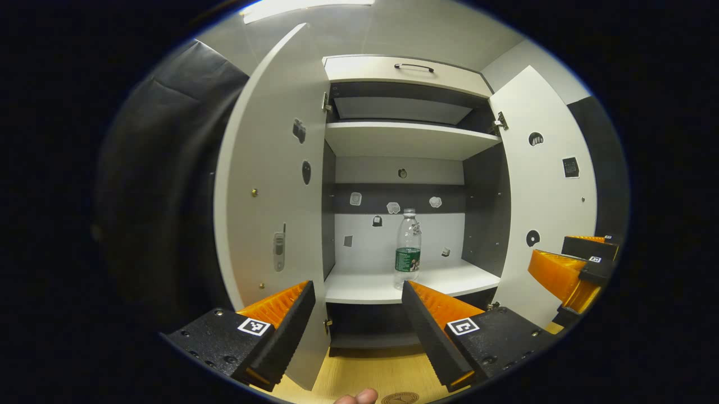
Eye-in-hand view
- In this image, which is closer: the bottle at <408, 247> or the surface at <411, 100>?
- In this photo, of the bottle at <408, 247> and the surface at <411, 100>, the one closer to the camera is the bottle at <408, 247>.
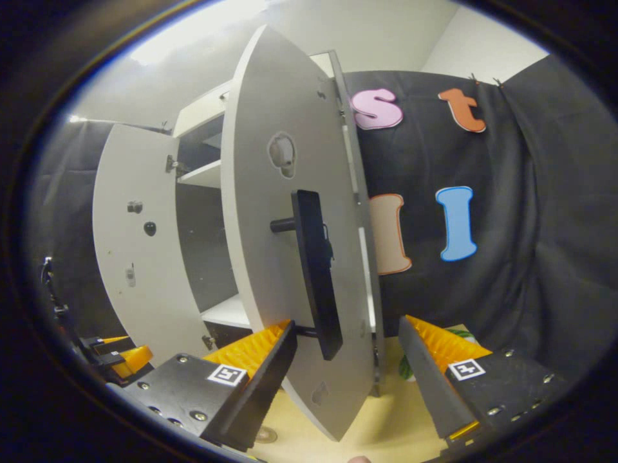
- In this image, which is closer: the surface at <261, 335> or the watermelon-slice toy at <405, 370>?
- In this photo, of the surface at <261, 335> and the watermelon-slice toy at <405, 370>, the one closer to the camera is the surface at <261, 335>.
